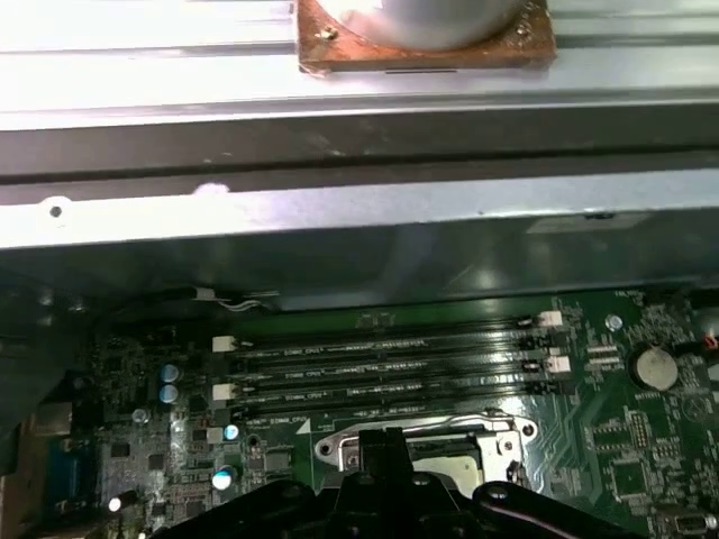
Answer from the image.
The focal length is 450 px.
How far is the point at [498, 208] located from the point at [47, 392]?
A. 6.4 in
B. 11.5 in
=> A
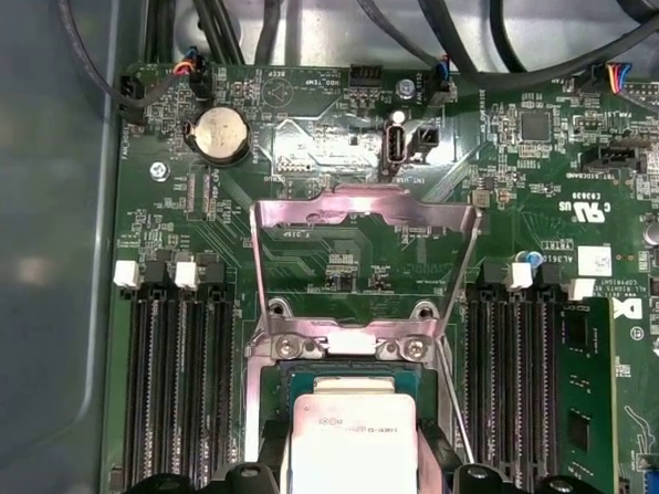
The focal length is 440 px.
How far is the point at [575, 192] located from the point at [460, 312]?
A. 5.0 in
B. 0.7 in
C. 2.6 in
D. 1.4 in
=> C
